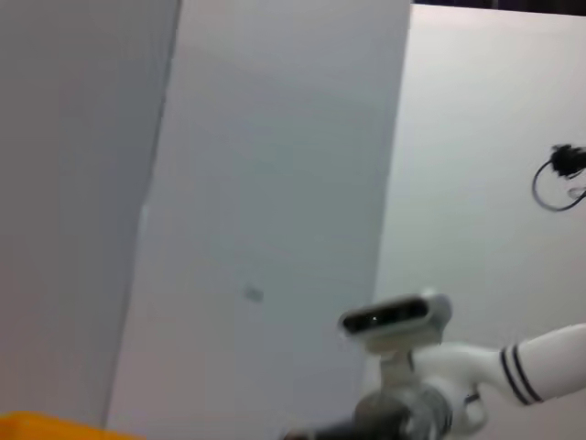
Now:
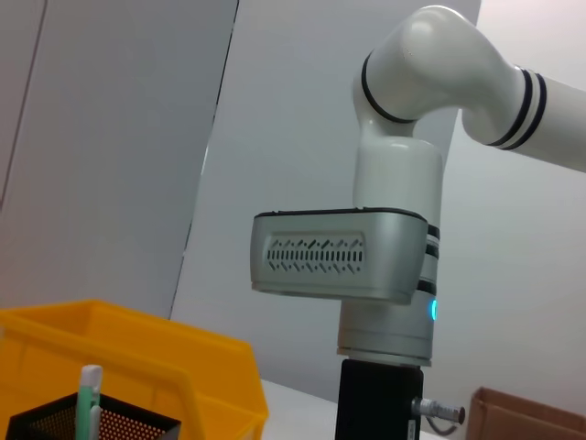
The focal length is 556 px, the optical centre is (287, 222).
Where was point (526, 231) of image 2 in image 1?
[457, 280]
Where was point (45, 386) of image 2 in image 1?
out of view
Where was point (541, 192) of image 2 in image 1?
[468, 242]
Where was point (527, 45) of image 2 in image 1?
[444, 105]
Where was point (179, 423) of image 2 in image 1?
out of view
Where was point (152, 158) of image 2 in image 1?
[80, 244]
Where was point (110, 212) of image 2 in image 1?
[33, 307]
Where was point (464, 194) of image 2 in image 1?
[397, 247]
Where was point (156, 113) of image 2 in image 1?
[83, 197]
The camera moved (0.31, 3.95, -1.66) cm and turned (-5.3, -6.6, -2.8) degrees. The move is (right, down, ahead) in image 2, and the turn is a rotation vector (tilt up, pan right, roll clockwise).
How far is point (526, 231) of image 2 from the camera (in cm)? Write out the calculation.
In image 1: (457, 280)
Lens distortion: small
Corrected for the turn = (457, 280) rotated by (5.3, 6.6, 2.8) degrees = (527, 240)
Parallax in y = 240 − 231 = 9 px, too small to triangulate
Depth by eye ≈ 248.1 cm
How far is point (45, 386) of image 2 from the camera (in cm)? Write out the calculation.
In image 1: out of view, so can't triangulate
Depth by eye ≈ 45.7 cm
